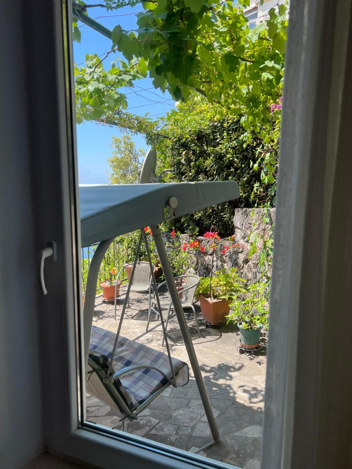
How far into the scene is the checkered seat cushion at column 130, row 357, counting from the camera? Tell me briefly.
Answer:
Looks like 333 centimeters.
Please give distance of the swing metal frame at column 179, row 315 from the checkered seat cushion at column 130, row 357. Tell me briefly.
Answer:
~68 centimeters
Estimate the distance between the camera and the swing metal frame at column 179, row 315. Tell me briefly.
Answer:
It's about 290 centimeters away.
